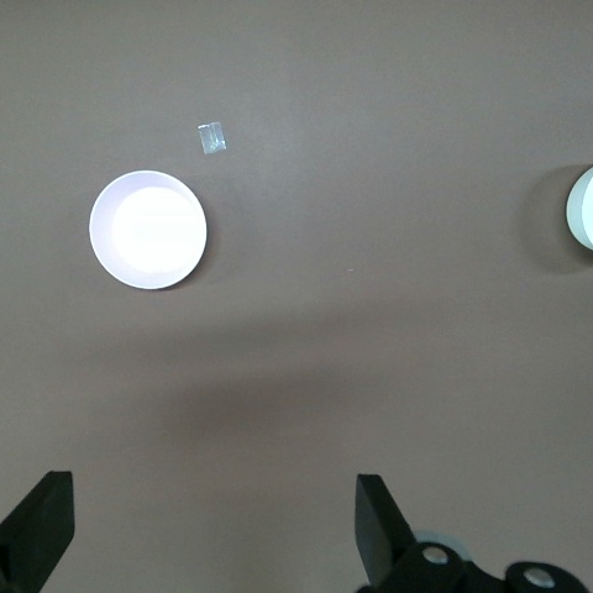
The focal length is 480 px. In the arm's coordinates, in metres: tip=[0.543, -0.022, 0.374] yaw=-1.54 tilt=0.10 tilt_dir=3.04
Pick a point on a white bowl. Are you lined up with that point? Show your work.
White bowl: at (148, 229)
Spot straight below the gripper: (242, 293)
Offset right in the picture ≈ -0.101 m
Offset up in the picture ≈ 0.074 m
Picture right, in the arm's axes = (cos(yaw), sin(yaw)) = (cos(-1.54), sin(-1.54)) = (0.031, -1.000)
Picture up, in the arm's axes = (-sin(yaw), cos(yaw)) = (1.000, 0.031)
Move = offset right · picture right + offset up · picture up = -0.101 · (0.031, -1.000) + 0.074 · (1.000, 0.031) = (0.071, 0.103) m
New position = tip + move = (0.543, -0.022) + (0.071, 0.103) = (0.614, 0.081) m
Length of the move = √(0.071² + 0.103²) = 0.125 m
Lined up (within 0.02 m)? 0.125 ≥ 0.02, so no
